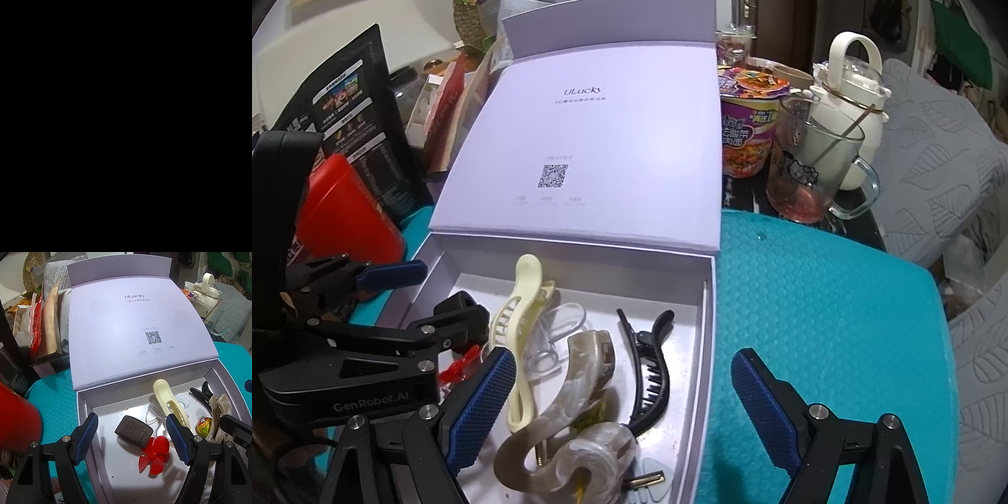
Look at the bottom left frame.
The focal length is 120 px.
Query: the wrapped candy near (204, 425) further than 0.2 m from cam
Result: no
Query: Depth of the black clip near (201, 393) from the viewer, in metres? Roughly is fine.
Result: 0.16 m
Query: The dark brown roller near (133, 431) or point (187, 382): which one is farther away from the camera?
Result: point (187, 382)
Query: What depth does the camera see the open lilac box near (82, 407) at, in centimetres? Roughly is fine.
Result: 13 cm
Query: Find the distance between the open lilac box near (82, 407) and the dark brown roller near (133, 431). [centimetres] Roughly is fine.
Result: 7 cm
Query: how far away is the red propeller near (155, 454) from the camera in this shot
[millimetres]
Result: 112 mm
